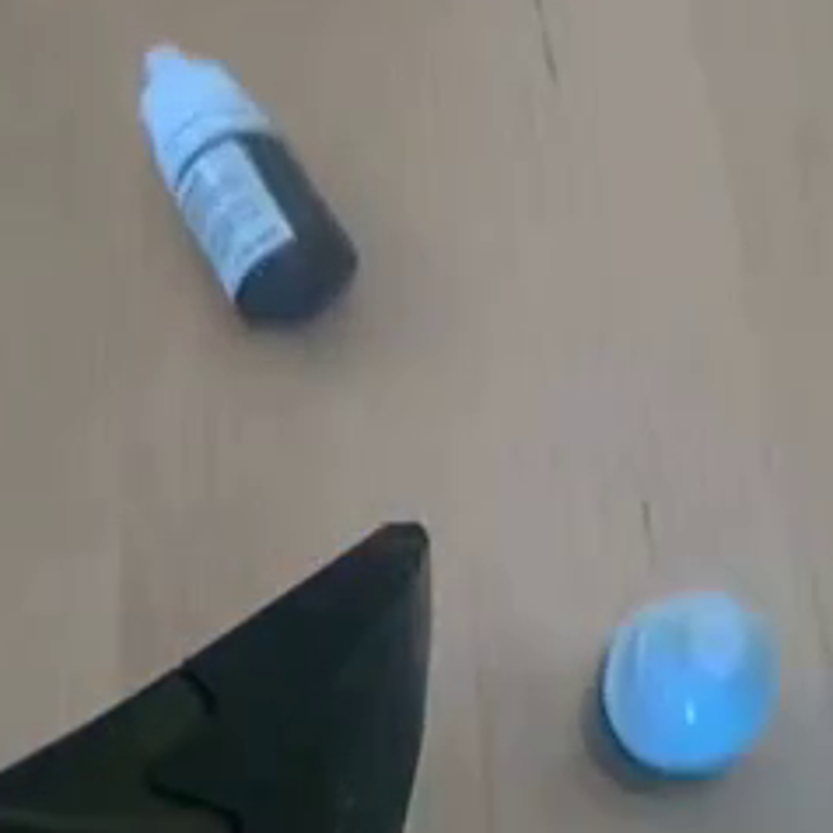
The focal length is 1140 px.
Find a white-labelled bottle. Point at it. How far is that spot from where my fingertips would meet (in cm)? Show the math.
Where the fingertips would meet: pixel (667, 594), depth ~ 10.9 cm
White-labelled bottle: pixel (250, 197), depth ~ 15.8 cm
Ahead = object depth - fingertip depth = 15.8 - 10.9 = 4.9 cm
Right of the fingertips ~ -5.3 cm
Down from the fingertips ~ -4.7 cm
Total distance = sqrt(ahead**2 + right**2 + down**2) = sqrt(4.9**2 + (-5.3)**2 + (-4.7)**2) = 8.6 cm
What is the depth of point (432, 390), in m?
0.166
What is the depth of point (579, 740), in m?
0.146
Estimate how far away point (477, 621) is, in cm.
15.2
